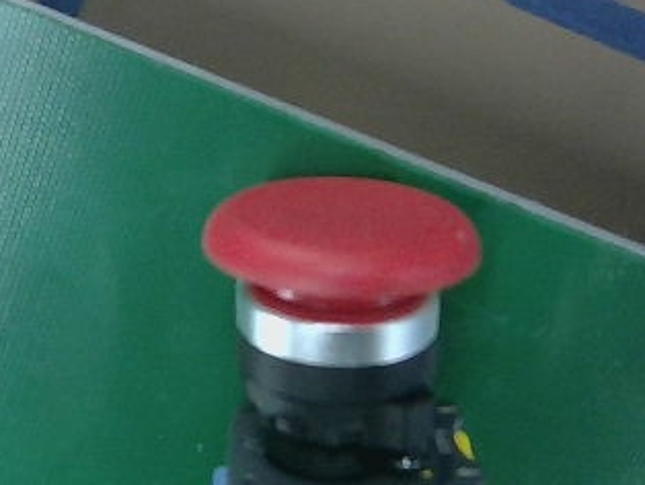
### What's the z-distance of pixel (171, 420) from the camera?
A. 4.1 centimeters
B. 16.5 centimeters
C. 8.2 centimeters
B.

### Which is closest to the camera between pixel (395, 23) and pixel (38, 227)?
A. pixel (38, 227)
B. pixel (395, 23)
A.

### How far is pixel (500, 239) from where the picture was taken?
A. 16.1 centimeters
B. 9.8 centimeters
A.

